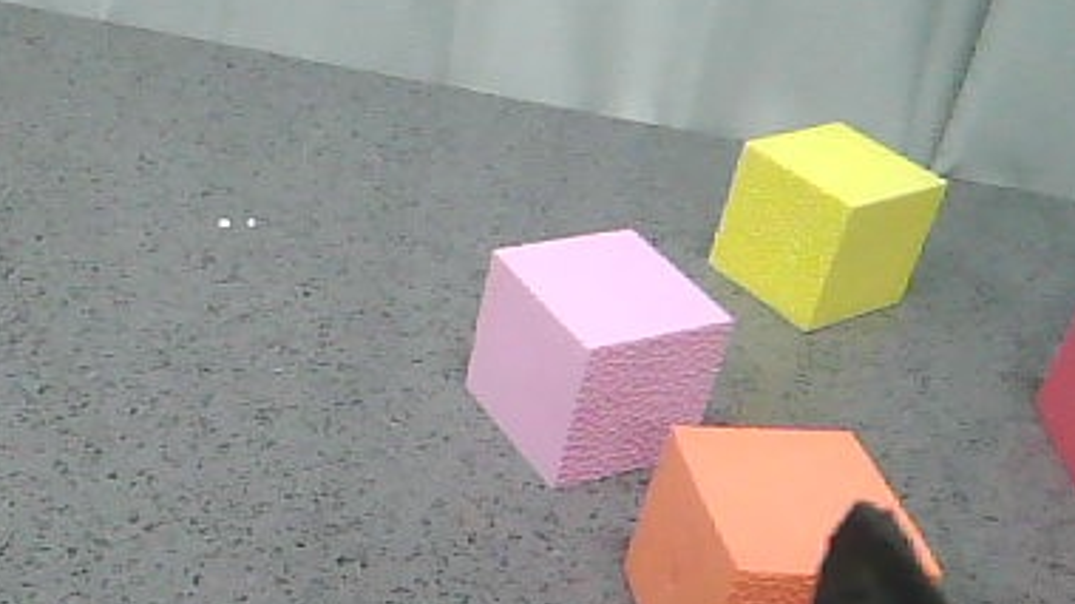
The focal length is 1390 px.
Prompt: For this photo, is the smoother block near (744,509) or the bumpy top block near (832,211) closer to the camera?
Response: smoother block

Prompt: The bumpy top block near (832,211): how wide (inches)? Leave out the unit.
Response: 3.2

